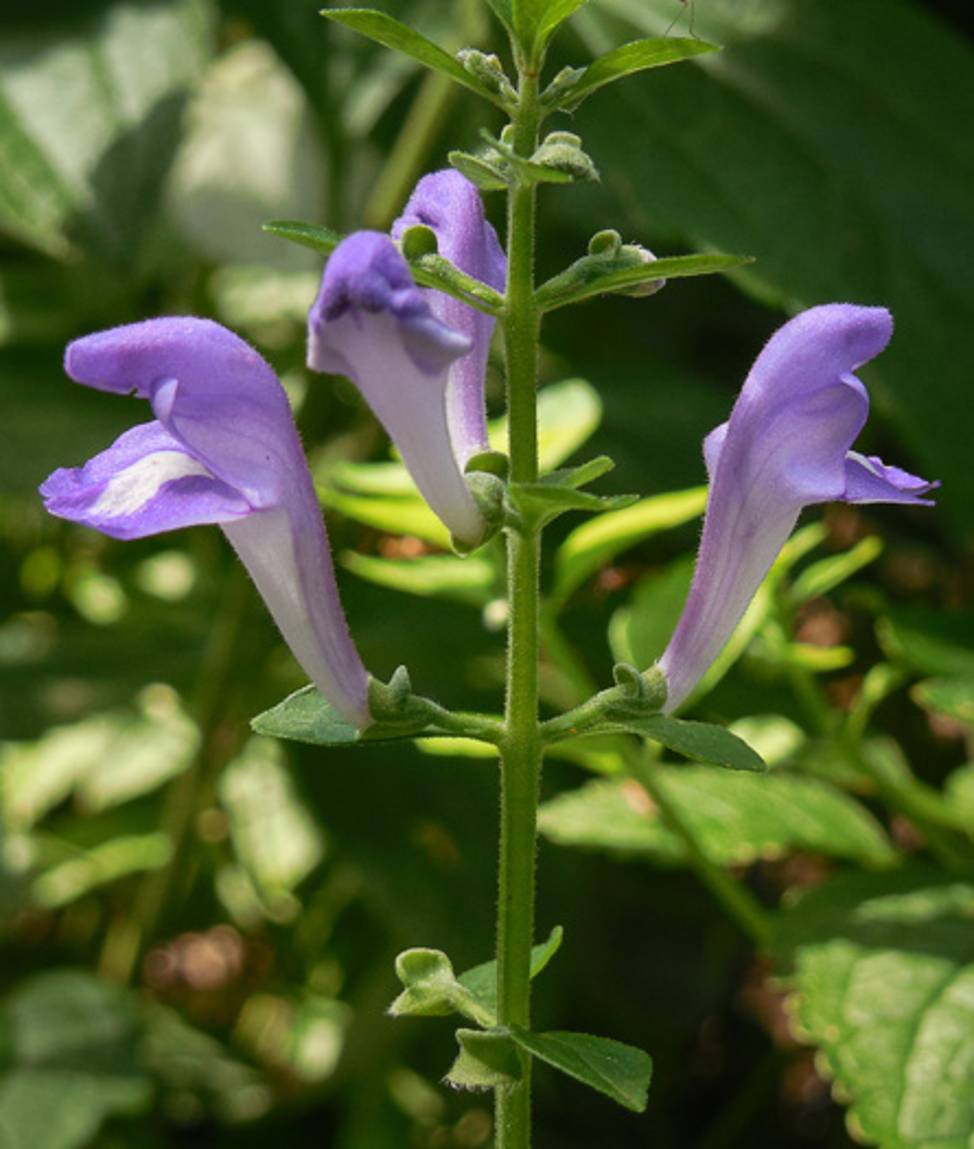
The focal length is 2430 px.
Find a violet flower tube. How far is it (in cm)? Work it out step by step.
Location: (217, 480)
Endpoints: (108, 331), (370, 721)
Size in pixels = √((370 - 108)² + (721 - 331)²) = 470 px
True size ≈ 2.2 cm
Distance from the camera = focal length × true size / size in pixels = 2430 × 2.2 / 470 = 11.4 cm
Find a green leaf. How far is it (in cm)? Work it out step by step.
Location: (719, 819)
Endpoints: (543, 810), (876, 823)
Size in pixels = √((876 - 543)² + (823 - 810)²) = 333 px
True size ≈ 2.3 cm
Distance from the camera = focal length × true size / size in pixels = 2430 × 2.3 / 333 = 16.8 cm
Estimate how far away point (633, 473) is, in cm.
20.5
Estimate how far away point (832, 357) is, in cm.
11.6
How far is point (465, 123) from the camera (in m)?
0.214
